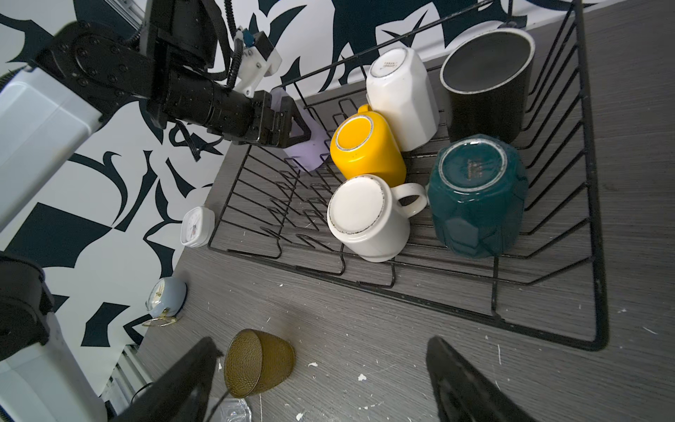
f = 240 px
Q: Can you tell me whether the teal mug seen at column 479, row 174 or the dish rack seen at column 289, row 233 is farther from the gripper's fingertips?
A: The dish rack
Q: For the teal mug seen at column 479, row 174 to end up at the white ceramic mug seen at column 369, row 223, does it shift right or left?
A: Left
Q: Does 0.4 metres of forward motion undershoot the white ceramic mug seen at column 369, row 223, in terms of where the gripper's fingertips end up?
A: Nope
